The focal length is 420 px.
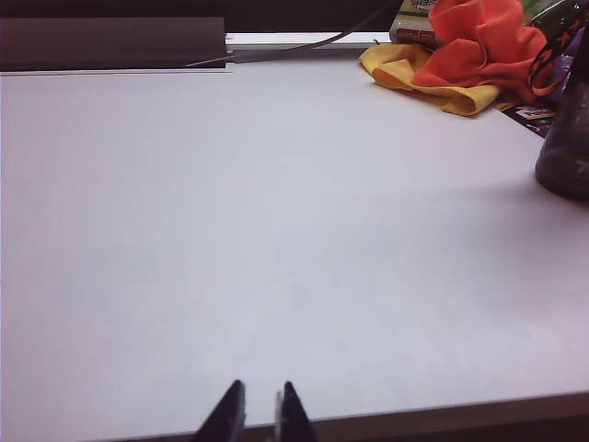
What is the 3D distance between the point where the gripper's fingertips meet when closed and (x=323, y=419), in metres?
0.129

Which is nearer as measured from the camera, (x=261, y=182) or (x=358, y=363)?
(x=358, y=363)

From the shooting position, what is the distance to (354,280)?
28.6 centimetres

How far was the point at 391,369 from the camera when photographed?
0.230 meters

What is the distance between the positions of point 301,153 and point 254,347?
23.9 cm

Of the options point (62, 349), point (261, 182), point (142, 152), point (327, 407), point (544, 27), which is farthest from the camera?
point (544, 27)

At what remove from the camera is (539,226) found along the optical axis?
1.093ft

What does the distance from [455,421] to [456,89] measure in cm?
41.3

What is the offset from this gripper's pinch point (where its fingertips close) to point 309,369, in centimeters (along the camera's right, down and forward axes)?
(1.4, 4.5, 13.4)

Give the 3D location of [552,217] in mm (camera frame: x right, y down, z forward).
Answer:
(206, -2, 342)

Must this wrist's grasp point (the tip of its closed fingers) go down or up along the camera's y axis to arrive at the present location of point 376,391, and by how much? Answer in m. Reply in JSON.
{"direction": "down", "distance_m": 0.053}

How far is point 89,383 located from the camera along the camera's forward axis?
22.3cm

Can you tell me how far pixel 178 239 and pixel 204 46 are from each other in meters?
0.484

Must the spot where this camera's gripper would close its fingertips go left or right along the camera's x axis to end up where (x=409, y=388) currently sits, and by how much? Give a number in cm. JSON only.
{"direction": "right", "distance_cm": 6.7}

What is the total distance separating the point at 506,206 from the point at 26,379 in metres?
0.360

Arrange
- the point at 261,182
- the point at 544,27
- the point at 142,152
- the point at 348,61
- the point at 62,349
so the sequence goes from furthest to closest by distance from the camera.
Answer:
the point at 348,61
the point at 544,27
the point at 142,152
the point at 261,182
the point at 62,349

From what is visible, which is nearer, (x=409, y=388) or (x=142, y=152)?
(x=409, y=388)

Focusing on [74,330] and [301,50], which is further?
[301,50]

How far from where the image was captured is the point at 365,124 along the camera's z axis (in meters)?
0.486

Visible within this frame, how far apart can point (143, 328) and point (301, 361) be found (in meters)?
0.098

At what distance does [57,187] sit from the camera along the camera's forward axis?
0.378 meters

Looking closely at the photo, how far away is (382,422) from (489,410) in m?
0.056

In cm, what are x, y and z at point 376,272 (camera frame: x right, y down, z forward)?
(5.4, 3.7, 29.1)

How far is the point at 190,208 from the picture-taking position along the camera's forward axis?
352 mm

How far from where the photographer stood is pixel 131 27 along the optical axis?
663 millimetres

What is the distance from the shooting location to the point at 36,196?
1.199ft

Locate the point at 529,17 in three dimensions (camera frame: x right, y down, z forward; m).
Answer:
(0.303, -0.266, 0.552)
